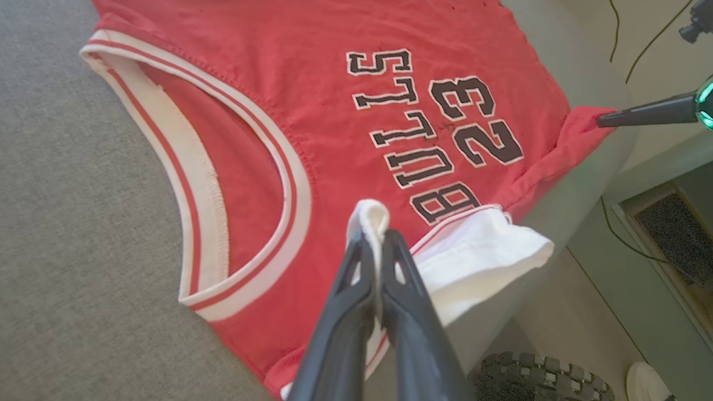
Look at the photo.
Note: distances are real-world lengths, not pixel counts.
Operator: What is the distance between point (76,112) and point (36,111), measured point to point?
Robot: 17 millimetres.
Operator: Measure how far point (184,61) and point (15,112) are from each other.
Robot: 84 millimetres.
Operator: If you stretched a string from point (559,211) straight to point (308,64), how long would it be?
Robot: 274 millimetres.
